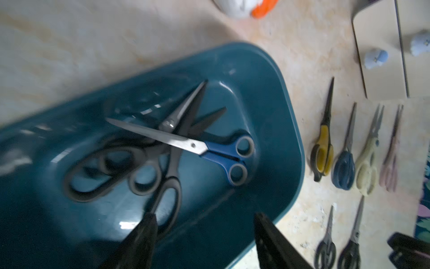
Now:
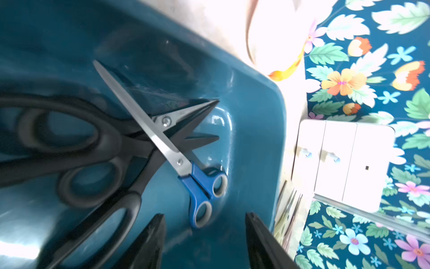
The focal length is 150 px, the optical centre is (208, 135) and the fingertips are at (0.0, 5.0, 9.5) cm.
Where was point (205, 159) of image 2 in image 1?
[222, 131]
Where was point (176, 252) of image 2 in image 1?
[225, 207]
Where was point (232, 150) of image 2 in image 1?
[245, 111]
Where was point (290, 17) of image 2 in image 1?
out of view
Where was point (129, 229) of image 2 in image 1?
[181, 199]
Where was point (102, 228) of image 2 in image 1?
[166, 203]
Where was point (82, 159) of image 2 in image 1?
[129, 170]
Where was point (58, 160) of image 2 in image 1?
[120, 175]
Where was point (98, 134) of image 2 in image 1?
[131, 154]
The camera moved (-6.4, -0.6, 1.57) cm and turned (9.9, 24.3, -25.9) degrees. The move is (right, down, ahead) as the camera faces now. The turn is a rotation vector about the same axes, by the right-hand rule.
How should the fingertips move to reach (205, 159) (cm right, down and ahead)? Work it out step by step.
In image 1: (222, 131)
Lens distortion: small
Corrected for the turn = (222, 131) rotated by (-9.9, -24.3, 25.9) degrees = (153, 149)
Shift in x = 153 - 205 = -52 px
Pixels from centre = 153 - 208 = -55 px
Depth = (focal length * move right - pixels from centre * move ahead) / shift = (150 * (-6.4) - (-55) * 1.57) / (-52) = (-960 - (-86.35)) / (-52) = -873.65 / (-52) = 16.8 cm
Right of the camera = (x - centre x) * depth / focal length = (205 - 208) * 16.8 / 150 = -0.3 cm
Down from the camera = (y - centre y) * depth / focal length = (159 - 135) * 16.8 / 150 = 2.7 cm
Offset = (right, down, depth) - fingertips = (-0.3, 2.7, 16.8) - (0.0, 5.0, 9.5) = (-0.3, -2.3, 7.3) cm
Would closing now pinch that exact spot? no
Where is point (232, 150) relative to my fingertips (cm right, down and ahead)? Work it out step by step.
In image 1: (245, 111)
Lens distortion: small
Corrected for the turn = (245, 111) rotated by (-9.9, -24.3, 25.9) degrees = (183, 141)
Shift in x = 183 - 232 = -49 px
Pixels from centre = 183 - 208 = -25 px
Depth = (focal length * move right - pixels from centre * move ahead) / shift = (150 * (-6.4) - (-25) * 1.57) / (-49) = (-960 - (-39.25)) / (-49) = -920.75 / (-49) = 18.8 cm
Right of the camera = (x - centre x) * depth / focal length = (232 - 208) * 18.8 / 150 = 3.0 cm
Down from the camera = (y - centre y) * depth / focal length = (150 - 135) * 18.8 / 150 = 1.9 cm
Offset = (right, down, depth) - fingertips = (3.0, 1.9, 18.8) - (0.0, 5.0, 9.5) = (3.0, -3.1, 9.3) cm
Would closing now pinch that exact spot? no
